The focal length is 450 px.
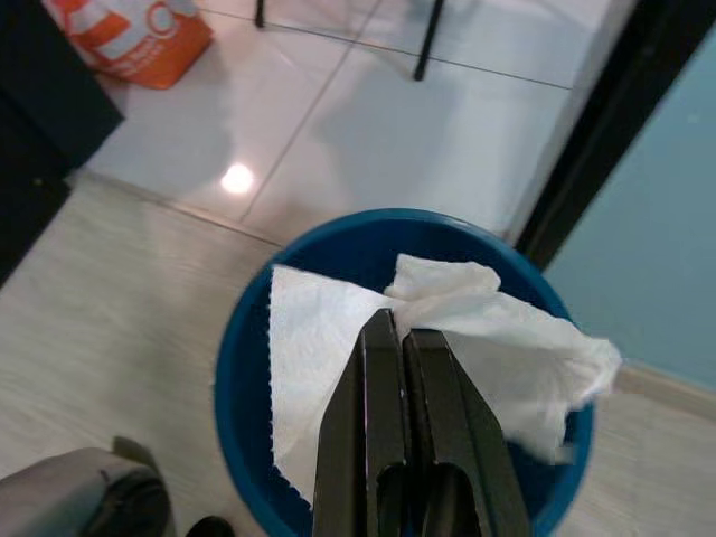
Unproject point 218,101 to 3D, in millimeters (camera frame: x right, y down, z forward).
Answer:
(-269, -322, 880)

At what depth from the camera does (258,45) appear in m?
0.937

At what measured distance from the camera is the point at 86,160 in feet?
2.747

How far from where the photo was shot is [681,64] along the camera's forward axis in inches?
9.24

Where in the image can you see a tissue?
[492,347]

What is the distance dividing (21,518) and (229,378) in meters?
0.135

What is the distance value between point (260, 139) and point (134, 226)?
27.0cm

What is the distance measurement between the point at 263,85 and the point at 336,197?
29.9 centimetres

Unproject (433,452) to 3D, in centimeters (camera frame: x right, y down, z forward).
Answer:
(1.1, 2.7, 6.6)

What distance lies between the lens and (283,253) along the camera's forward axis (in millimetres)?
380

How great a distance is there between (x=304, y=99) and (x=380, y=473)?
88.3 cm

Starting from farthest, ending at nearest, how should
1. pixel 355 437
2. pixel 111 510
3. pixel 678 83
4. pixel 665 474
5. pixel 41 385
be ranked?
pixel 41 385
pixel 665 474
pixel 111 510
pixel 678 83
pixel 355 437

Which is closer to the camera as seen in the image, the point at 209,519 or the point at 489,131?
the point at 209,519

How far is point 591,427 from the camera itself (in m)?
0.311

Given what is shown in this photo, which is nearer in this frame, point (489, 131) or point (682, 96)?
point (682, 96)

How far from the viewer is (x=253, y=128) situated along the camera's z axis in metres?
0.849

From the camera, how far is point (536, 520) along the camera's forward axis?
293 mm

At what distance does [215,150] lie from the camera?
834mm
